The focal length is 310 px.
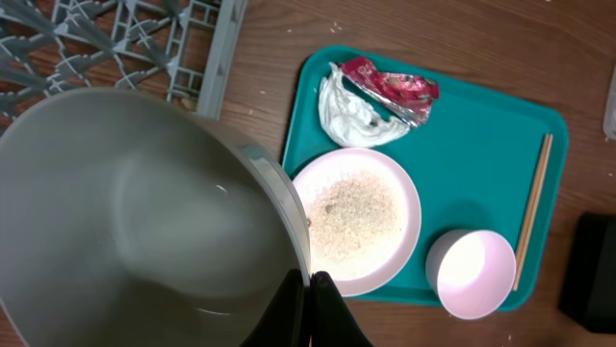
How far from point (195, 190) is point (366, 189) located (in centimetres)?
28.9

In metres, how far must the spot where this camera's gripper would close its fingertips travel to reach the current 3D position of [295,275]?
0.010

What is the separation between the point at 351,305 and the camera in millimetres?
421

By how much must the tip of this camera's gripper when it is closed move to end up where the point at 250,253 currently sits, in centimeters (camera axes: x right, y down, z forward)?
(-2.5, 0.2, 4.5)

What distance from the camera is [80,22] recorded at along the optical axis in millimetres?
306

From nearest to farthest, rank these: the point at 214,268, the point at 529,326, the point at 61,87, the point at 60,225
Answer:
the point at 60,225 < the point at 214,268 < the point at 61,87 < the point at 529,326

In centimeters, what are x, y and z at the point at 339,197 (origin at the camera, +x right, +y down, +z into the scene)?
(3.8, 2.9, 39.2)

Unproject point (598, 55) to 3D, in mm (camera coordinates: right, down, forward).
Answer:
(446, -183, 477)

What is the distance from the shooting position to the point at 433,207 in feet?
1.419

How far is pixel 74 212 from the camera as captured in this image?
12.5cm

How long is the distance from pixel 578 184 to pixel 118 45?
26.20 inches

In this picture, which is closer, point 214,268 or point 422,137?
point 214,268

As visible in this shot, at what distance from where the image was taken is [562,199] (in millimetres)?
488

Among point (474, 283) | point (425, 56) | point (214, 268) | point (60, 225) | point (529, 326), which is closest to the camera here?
point (60, 225)

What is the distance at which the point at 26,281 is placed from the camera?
11.1cm

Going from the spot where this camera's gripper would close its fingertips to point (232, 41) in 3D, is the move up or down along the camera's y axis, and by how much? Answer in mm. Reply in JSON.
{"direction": "up", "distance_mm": 167}

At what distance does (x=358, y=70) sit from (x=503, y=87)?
0.239 metres

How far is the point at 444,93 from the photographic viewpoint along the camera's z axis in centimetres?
41.9

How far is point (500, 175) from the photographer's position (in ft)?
1.490

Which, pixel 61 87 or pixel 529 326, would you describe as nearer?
pixel 61 87

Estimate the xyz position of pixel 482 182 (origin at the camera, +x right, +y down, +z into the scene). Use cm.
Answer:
(25.0, 1.2, 44.8)

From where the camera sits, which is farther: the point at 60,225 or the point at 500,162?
the point at 500,162

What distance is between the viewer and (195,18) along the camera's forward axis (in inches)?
13.09

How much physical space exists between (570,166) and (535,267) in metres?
0.169

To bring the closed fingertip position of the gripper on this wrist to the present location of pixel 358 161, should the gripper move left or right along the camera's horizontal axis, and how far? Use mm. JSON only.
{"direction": "right", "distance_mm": 62}

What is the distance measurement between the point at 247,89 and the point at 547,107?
1.446ft

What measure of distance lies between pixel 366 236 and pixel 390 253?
0.043 metres
